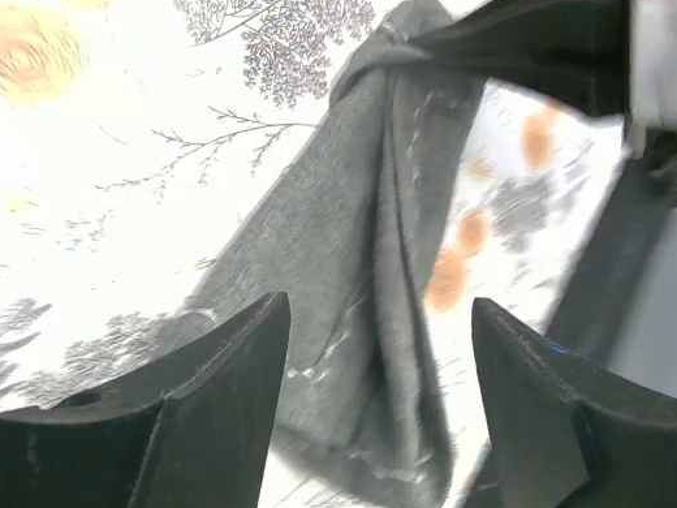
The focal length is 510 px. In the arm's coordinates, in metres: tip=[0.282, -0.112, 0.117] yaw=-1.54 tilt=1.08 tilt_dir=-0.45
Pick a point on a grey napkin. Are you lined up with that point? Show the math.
Grey napkin: pixel (345, 235)
Where the gripper would land if lowered vertically: (233, 289)
Offset right in the image ≈ 0.057 m
Offset up in the image ≈ 0.025 m
Image right, in the arm's axes = (cos(yaw), sin(yaw)) = (cos(-1.54), sin(-1.54)) = (0.031, -1.000)
Image up, in the arm's axes = (-sin(yaw), cos(yaw)) = (1.000, 0.031)
Move = offset right * image right + offset up * image up = 0.057 * (0.031, -1.000) + 0.025 * (1.000, 0.031) = (0.027, -0.056) m
Goal = tip + move = (0.282, -0.112) + (0.027, -0.056) = (0.309, -0.168) m
Length of the move = sqrt(0.027^2 + (-0.056)^2) = 0.062 m
Lined up (within 0.02 m)? 0.062 >= 0.02, so no
